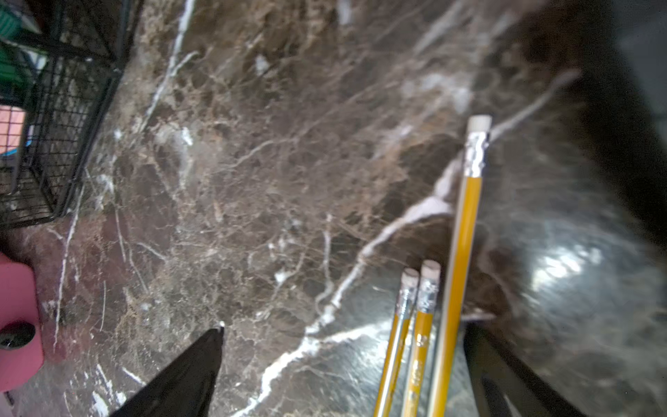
you're the gripper. is the yellow strip seen at (455, 290) less than 10 centimetres from your fingertips? True or false? Answer: True
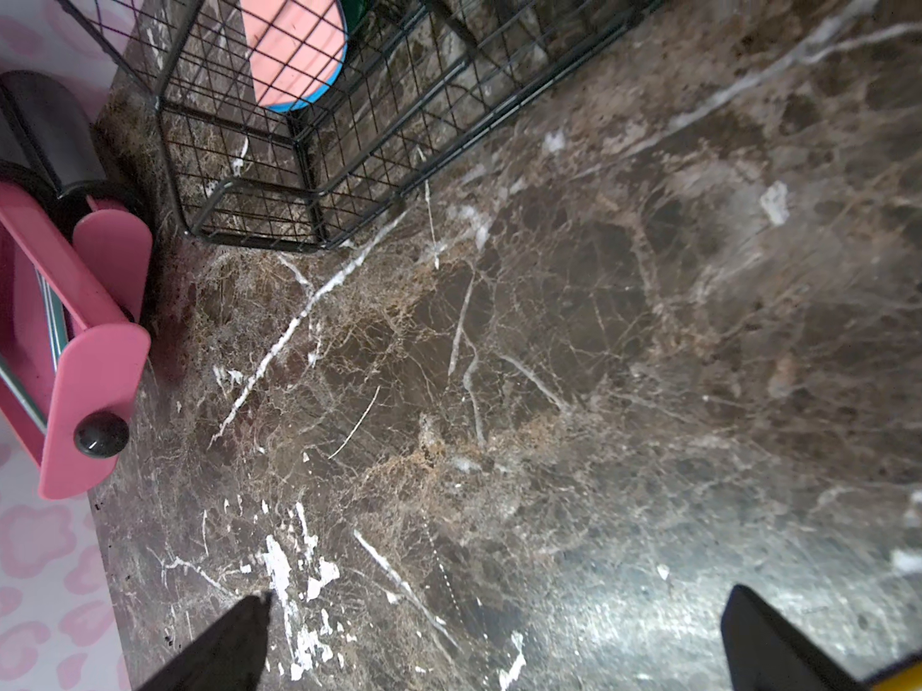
you're the gripper. is the round black knob less than 80 centimetres from your fingertips? True or false? Answer: True
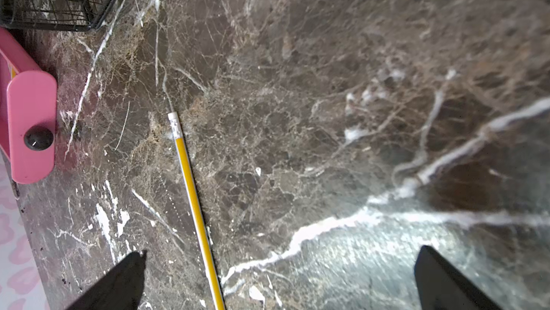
you're the gripper. is the yellow strip seen at (211, 273) less than 11 centimetres from your fingertips? True or false? Answer: False
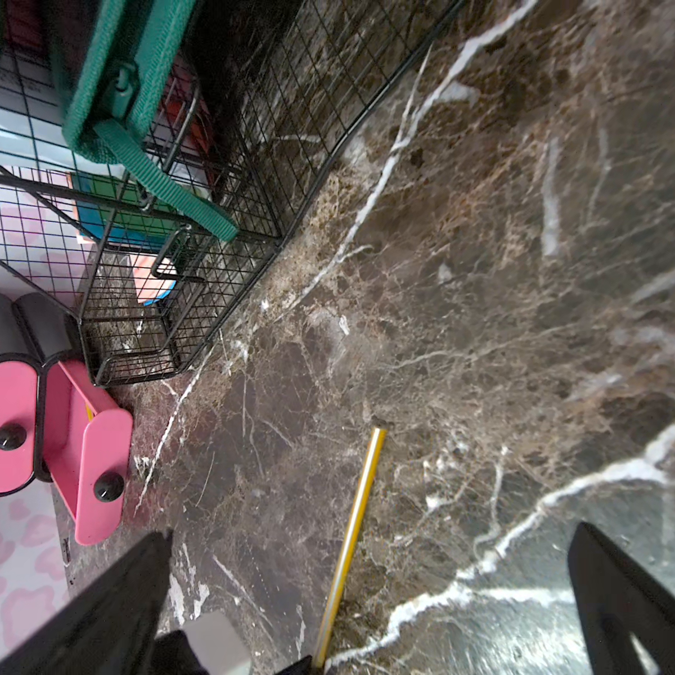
you're the gripper. is the yellow strip seen at (377, 432) less than 21 centimetres from your fingertips? True or false? Answer: True
